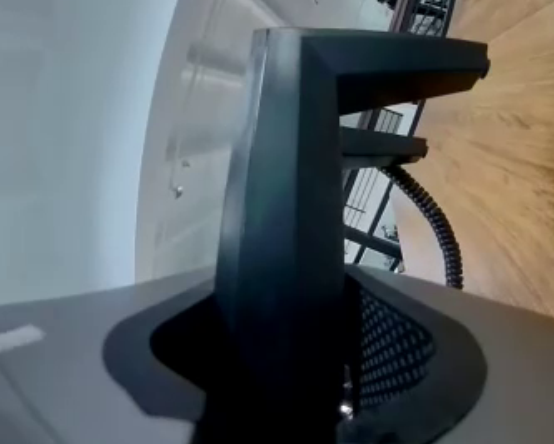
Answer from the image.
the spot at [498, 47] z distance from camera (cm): 29
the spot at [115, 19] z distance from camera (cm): 119
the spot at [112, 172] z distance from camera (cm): 166
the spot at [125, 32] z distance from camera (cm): 120
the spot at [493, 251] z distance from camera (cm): 25
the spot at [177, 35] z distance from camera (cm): 117
